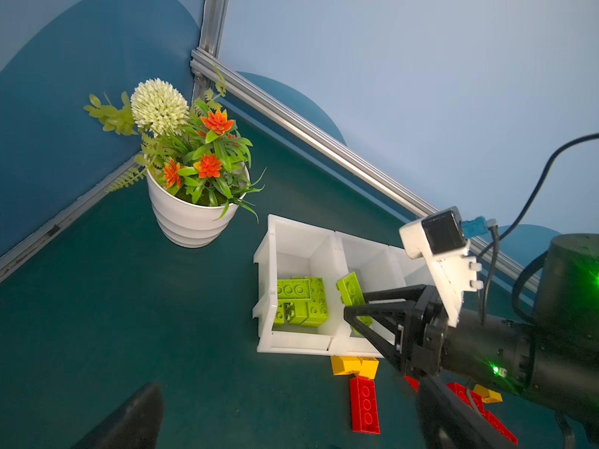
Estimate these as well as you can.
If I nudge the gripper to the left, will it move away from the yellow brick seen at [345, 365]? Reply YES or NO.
YES.
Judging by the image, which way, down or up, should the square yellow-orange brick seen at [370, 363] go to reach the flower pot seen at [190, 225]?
Up.
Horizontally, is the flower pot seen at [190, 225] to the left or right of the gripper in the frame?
Left.
